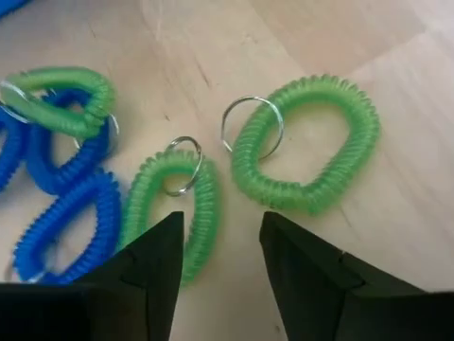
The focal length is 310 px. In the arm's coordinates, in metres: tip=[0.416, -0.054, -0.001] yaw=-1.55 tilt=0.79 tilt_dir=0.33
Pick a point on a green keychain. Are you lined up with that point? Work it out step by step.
Green keychain: pixel (205, 210)
Where the gripper would land if it went straight down: (227, 229)
Error right in the picture ~ -0.008 m
Error up in the picture ~ 0.007 m
Picture right, in the arm's axes = (cos(yaw), sin(yaw)) = (cos(-1.55), sin(-1.55)) = (0.021, -1.000)
Picture up, in the arm's axes = (-sin(yaw), cos(yaw)) = (1.000, 0.021)
Move = error right * picture right + error up * picture up = -0.008 * (0.021, -1.000) + 0.007 * (1.000, 0.021) = (0.007, 0.008) m
Target = tip + move = (0.416, -0.054) + (0.007, 0.008) = (0.423, -0.046) m
Distance to move = sqrt(0.007**2 + 0.008**2) = 0.011 m
Lined up (within 0.02 m)? 0.011 < 0.02, so yes
